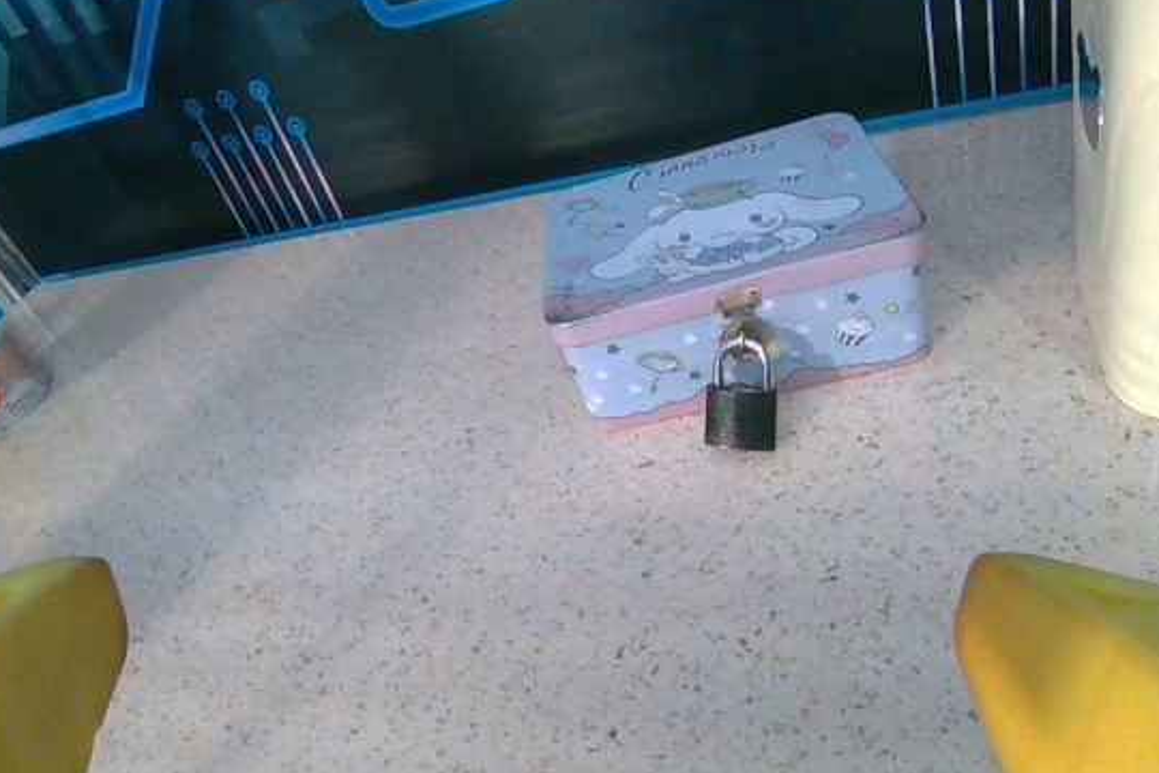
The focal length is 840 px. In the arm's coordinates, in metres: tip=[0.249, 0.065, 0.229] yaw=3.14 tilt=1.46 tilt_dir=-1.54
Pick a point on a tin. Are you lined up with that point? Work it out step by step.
Tin: at (735, 237)
Where the gripper would land if lowered straight down: below the image
Error right in the image ≈ 0.054 m
Error up in the image ≈ 0.287 m
Image right, in the arm's axes = (cos(yaw), sin(yaw)) = (cos(3.14), sin(3.14)) = (-1.000, 0.002)
Image up, in the arm's axes = (-sin(yaw), cos(yaw)) = (-0.002, -1.000)
Move = error right · image right + error up · image up = 0.054 · (-1.000, 0.002) + 0.287 · (-0.002, -1.000) = (-0.055, -0.287) m
Target = tip + move = (0.249, 0.065) + (-0.055, -0.287) = (0.194, -0.222) m
Length of the move = √((-0.055)² + (-0.287)²) = 0.292 m
Lined up (within 0.02 m)? 0.292 ≥ 0.02, so no
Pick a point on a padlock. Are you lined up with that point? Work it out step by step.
Padlock: at (739, 406)
Where the gripper would land if lowered straight down: below the image
Error right in the image ≈ 0.033 m
Error up in the image ≈ 0.231 m
Image right, in the arm's axes = (cos(yaw), sin(yaw)) = (cos(3.14), sin(3.14)) = (-1.000, 0.002)
Image up, in the arm's axes = (-sin(yaw), cos(yaw)) = (-0.002, -1.000)
Move = error right · image right + error up · image up = 0.033 · (-1.000, 0.002) + 0.231 · (-0.002, -1.000) = (-0.033, -0.231) m
Target = tip + move = (0.249, 0.065) + (-0.033, -0.231) = (0.216, -0.166) m
Length of the move = √((-0.033)² + (-0.231)²) = 0.233 m
Lined up (within 0.02 m)? 0.233 ≥ 0.02, so no
